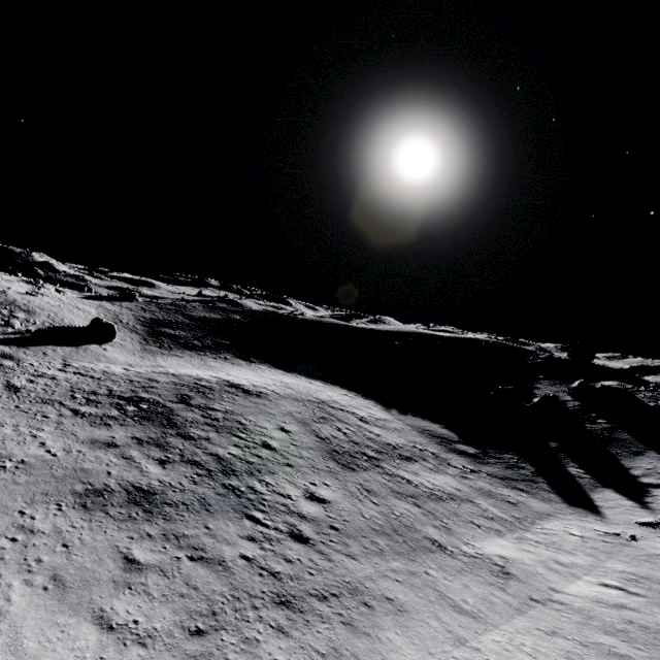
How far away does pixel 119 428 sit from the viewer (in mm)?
20203

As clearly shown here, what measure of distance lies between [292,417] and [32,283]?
4633cm

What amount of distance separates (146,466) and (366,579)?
39.2ft

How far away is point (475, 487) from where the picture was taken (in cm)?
2222

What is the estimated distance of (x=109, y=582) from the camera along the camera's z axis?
10.4 m

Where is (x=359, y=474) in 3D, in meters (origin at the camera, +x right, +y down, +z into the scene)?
(1.83, 9.00, 20.50)

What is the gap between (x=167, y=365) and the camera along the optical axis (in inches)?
1462

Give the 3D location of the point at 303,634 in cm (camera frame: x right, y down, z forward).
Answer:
(-79, 916, 992)

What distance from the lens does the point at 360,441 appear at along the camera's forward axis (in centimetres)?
2544

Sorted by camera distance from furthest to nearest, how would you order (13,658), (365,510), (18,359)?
1. (18,359)
2. (365,510)
3. (13,658)

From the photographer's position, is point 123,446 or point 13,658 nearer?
point 13,658

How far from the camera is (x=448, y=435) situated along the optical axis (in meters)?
31.0

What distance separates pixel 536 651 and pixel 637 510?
14.5m

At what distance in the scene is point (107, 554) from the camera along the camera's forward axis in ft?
37.3

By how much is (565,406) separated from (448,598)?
31.1 metres

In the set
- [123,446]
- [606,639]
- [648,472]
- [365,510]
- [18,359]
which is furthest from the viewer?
[18,359]

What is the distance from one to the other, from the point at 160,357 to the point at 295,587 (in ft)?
114

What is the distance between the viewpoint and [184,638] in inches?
359

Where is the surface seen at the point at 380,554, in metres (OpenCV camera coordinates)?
(2.15, 9.65, 14.20)

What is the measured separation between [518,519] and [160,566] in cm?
1888

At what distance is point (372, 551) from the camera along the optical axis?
1429cm

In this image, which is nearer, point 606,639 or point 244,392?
point 606,639

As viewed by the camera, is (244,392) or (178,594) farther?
(244,392)
